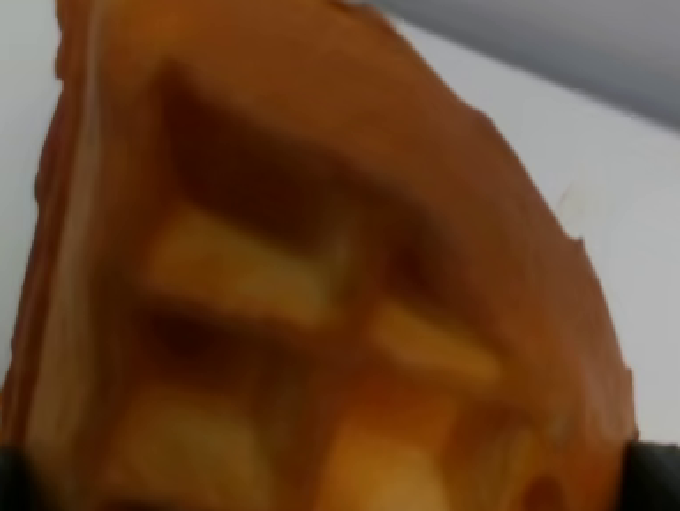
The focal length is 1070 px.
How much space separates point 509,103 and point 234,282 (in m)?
0.230

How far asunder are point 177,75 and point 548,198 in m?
0.215

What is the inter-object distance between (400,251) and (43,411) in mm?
39

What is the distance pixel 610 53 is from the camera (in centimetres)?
32.9

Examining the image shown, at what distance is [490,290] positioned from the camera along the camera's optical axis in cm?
10.3

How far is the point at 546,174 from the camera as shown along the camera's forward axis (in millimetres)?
300

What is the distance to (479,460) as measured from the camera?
105mm

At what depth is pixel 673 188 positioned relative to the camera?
0.294 m

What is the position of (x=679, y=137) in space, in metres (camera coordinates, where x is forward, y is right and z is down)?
(0.304, 0.094, -0.033)

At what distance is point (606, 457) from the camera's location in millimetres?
114

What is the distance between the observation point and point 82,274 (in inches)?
3.82

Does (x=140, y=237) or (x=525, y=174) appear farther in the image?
(x=525, y=174)

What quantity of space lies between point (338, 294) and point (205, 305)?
0.040ft

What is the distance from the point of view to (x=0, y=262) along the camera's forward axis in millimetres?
291

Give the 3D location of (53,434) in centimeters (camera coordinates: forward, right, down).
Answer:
(10.3, -2.8, 1.7)

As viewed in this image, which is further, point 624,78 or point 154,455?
point 624,78
